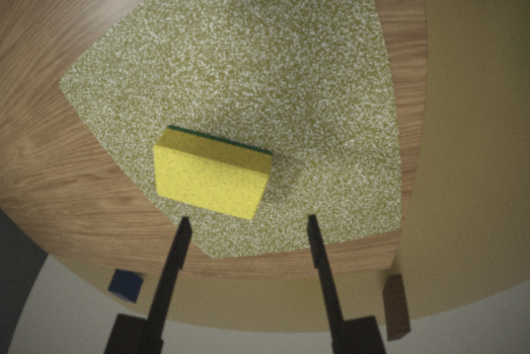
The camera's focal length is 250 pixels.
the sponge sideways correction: Left 38 mm.
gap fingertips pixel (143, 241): 379 mm.
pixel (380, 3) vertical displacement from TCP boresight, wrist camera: Up 142 mm.
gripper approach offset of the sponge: 83 mm.
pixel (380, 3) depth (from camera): 147 mm.
